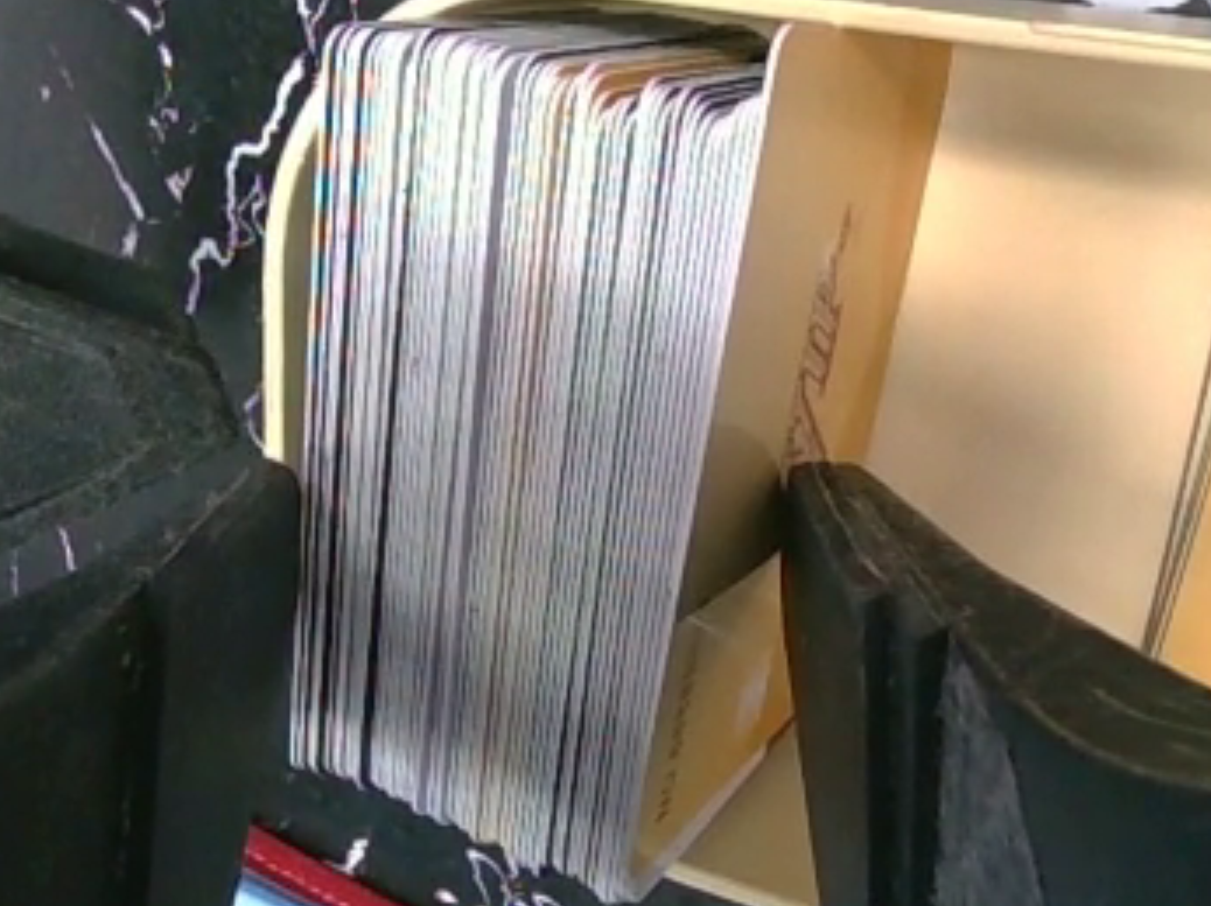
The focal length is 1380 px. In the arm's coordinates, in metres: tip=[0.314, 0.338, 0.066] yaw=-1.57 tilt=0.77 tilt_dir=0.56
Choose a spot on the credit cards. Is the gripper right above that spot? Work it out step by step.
Credit cards: pixel (526, 355)
Going straight down, the gripper lands at: (540, 483)
Offset right in the picture ≈ 0.006 m
Offset up in the picture ≈ 0.018 m
Picture right, in the arm's axes = (cos(yaw), sin(yaw)) = (cos(-1.57), sin(-1.57)) = (0.001, -1.000)
Picture up, in the arm's axes = (-sin(yaw), cos(yaw)) = (1.000, 0.001)
Move = offset right · picture right + offset up · picture up = 0.006 · (0.001, -1.000) + 0.018 · (1.000, 0.001) = (0.018, -0.006) m
New position = tip + move = (0.314, 0.338) + (0.018, -0.006) = (0.332, 0.332) m
Length of the move = √(0.018² + (-0.006)²) = 0.019 m
Lined up (within 0.02 m)? 0.019 < 0.02, so yes
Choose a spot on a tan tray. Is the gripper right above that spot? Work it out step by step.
Tan tray: pixel (1034, 211)
Going straight down, the gripper lands at: (540, 483)
Offset right in the picture ≈ 0.043 m
Offset up in the picture ≈ 0.027 m
Picture right, in the arm's axes = (cos(yaw), sin(yaw)) = (cos(-1.57), sin(-1.57)) = (0.001, -1.000)
Picture up, in the arm's axes = (-sin(yaw), cos(yaw)) = (1.000, 0.001)
Move = offset right · picture right + offset up · picture up = 0.043 · (0.001, -1.000) + 0.027 · (1.000, 0.001) = (0.027, -0.043) m
New position = tip + move = (0.314, 0.338) + (0.027, -0.043) = (0.341, 0.295) m
Length of the move = √(0.027² + (-0.043)²) = 0.051 m
Lined up (within 0.02 m)? 0.051 ≥ 0.02, so no
